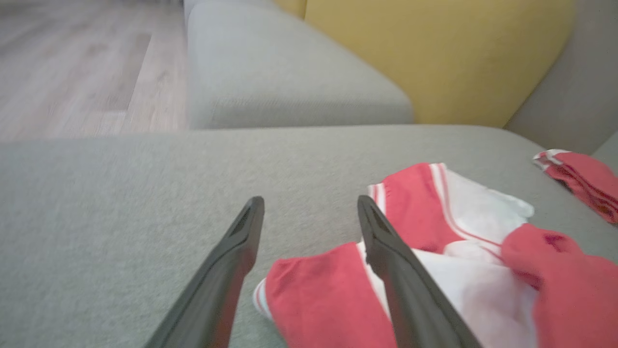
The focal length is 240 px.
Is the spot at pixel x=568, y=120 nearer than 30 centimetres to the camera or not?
no
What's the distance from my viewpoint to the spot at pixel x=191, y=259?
The depth is 16 centimetres.
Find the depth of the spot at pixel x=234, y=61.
Roughly 53 centimetres.
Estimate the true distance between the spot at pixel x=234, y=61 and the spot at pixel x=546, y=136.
approx 89 centimetres
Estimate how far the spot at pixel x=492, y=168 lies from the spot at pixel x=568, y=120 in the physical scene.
Straight line: 56 centimetres.
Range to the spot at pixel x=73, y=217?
Depth: 16 centimetres.
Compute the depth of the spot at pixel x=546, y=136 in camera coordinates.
Roughly 66 centimetres from the viewpoint.
